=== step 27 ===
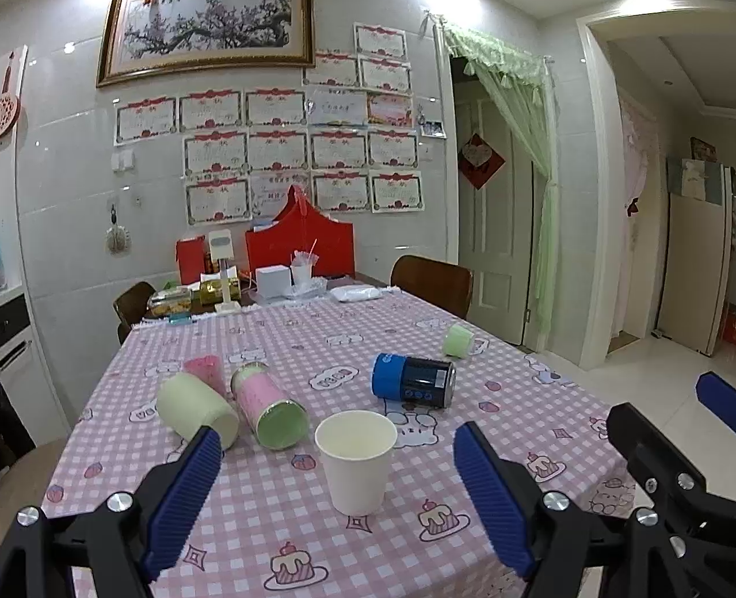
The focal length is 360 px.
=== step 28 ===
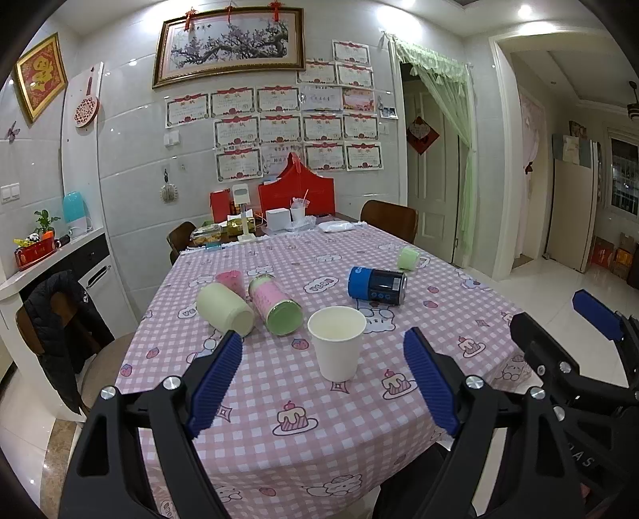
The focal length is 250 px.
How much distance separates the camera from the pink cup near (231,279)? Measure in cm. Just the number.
49.4
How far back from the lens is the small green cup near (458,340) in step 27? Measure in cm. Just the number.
62.7
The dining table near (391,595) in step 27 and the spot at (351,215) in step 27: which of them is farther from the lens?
spot at (351,215) in step 27
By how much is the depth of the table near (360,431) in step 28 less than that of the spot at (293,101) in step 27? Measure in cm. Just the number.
113.7
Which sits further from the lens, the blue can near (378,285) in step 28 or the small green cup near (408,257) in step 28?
small green cup
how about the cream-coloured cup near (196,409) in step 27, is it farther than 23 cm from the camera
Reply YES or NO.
YES
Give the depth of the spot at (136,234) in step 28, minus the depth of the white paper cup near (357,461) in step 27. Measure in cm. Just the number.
96.5
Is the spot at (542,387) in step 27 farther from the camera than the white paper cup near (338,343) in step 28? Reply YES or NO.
YES
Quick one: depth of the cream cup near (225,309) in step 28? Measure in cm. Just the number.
38.5
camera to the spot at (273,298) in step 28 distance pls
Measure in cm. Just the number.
41.0
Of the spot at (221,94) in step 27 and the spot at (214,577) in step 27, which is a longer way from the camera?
spot at (221,94) in step 27
